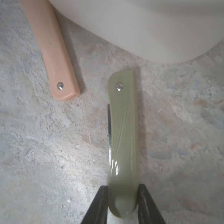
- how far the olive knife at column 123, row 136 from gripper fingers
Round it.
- Roughly 0.04 meters.
